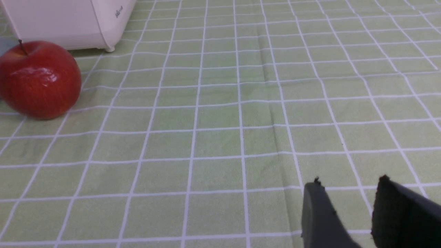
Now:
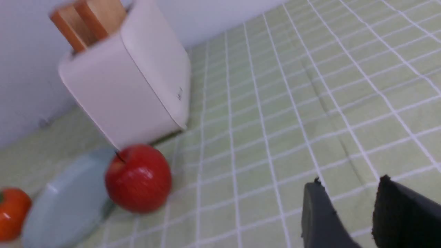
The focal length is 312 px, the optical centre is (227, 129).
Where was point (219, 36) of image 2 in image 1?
out of view
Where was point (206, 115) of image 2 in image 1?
[142, 45]
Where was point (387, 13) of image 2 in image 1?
[347, 15]
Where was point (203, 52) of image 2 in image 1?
out of view
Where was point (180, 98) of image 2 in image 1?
[117, 16]
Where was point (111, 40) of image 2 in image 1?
out of view
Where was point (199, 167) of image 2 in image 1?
[116, 92]
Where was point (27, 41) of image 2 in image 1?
out of view
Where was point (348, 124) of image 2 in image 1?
[282, 97]
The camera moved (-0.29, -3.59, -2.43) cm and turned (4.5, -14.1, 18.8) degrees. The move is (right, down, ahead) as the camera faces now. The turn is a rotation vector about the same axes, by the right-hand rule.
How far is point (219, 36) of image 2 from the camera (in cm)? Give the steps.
In image 1: out of view, so can't triangulate
Estimated depth ≈ 75.8 cm
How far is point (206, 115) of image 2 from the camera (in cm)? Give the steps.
In image 1: (142, 45)
Lens distortion: small
Without the rotation = (142, 45) rotated by (-4.5, 14.1, -18.8) degrees = (203, 91)
Shift in y = 91 - 115 = -24 px
Pixels from centre = 91 - 129 = -38 px
Depth = (focal length · move down - pixels from centre · move ahead) / shift = (312 · (-3.59) - (-38) · (-2.43)) / (-24) = (-1120.08 - 92.34) / (-24) = -1212.42 / (-24) = 50.5 cm
